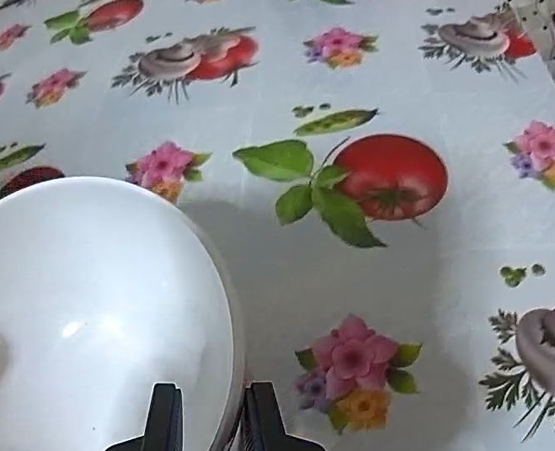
**Need to know the nearer one: the surface at column 285, row 389 or the surface at column 60, row 338.**
The surface at column 60, row 338.

**Need to know the nearer one: the surface at column 390, row 210 or the surface at column 524, row 317.**
The surface at column 524, row 317.

**Need to know the nearer one: the surface at column 13, row 181 or the surface at column 496, row 349.**
The surface at column 496, row 349.

**please estimate depth for the surface at column 317, row 66
Answer in cm. Roughly is fine.**
37 centimetres.

